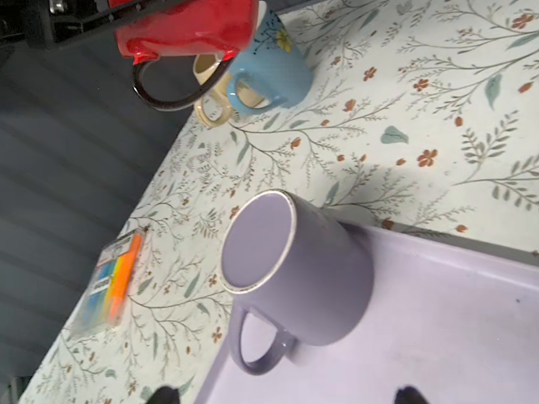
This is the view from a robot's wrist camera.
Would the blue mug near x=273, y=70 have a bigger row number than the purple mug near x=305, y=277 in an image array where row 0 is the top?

no

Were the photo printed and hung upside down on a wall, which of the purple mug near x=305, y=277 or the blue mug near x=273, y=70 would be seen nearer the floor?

the blue mug

